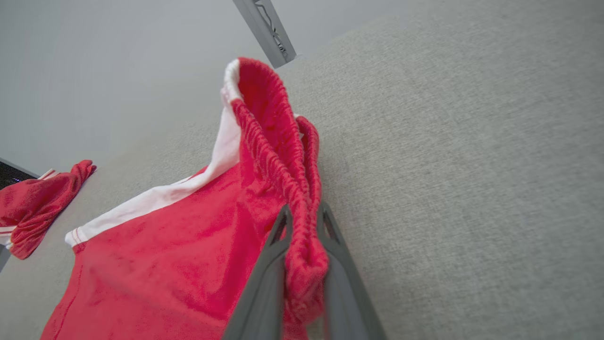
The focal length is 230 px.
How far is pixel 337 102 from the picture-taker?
0.667 feet

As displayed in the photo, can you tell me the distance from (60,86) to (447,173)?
87.7 centimetres

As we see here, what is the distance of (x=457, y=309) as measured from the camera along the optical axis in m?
0.099

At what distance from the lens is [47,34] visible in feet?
1.564

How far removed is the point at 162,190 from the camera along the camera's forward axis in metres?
0.211

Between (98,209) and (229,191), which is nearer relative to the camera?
(229,191)

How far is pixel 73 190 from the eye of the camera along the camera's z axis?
40.7 cm

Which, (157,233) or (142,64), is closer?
(157,233)

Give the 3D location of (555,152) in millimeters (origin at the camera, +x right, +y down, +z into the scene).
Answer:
(129, -18, 113)

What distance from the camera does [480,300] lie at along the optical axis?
0.098 m

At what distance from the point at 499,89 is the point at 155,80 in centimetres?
70.3

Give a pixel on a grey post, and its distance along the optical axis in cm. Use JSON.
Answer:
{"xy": [264, 29], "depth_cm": 52.1}

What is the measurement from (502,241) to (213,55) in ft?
2.099

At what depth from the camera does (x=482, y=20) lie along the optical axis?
0.188 metres

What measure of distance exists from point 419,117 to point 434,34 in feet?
0.350

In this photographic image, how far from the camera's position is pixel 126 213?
0.221 m

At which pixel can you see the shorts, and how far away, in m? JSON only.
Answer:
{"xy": [179, 255], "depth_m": 0.166}

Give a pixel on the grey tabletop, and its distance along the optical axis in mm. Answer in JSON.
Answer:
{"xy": [472, 164], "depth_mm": 127}

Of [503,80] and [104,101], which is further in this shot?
[104,101]

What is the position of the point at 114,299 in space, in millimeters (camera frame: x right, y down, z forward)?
(-144, 85, 174)
